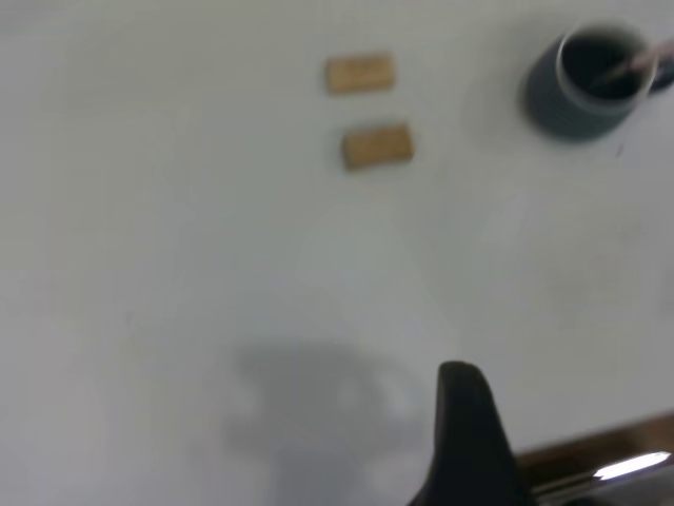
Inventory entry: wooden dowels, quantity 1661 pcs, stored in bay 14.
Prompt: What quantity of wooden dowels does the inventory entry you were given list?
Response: The entry lists 1661 pcs of wooden dowels.

Prompt: Using depth, how far is point <613, 469> from the cup near <579, 90>?
Response: Straight line: 32.6 cm.

Prompt: Check: point <621, 425> nearer than 40 cm to camera?
Response: No

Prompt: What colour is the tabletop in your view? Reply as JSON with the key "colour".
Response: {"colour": "white"}

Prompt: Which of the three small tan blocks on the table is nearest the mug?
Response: There are only two small tan blocks on the table, not three, and the lower one is nearer the mug.

Prompt: Can you tell how far the cup near <579, 90> is from the camera?
Response: Close to 55.3 cm.

Prompt: What's the spatial distance between point <623, 210> and point <95, 23>?
Response: My estimate is 53.2 cm.

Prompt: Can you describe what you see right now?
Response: A blurry view of a pale tabletop with a pair of small tan blocks, a dark mug with something sticking out of it, and a dark gripper finger at the bottom edge.

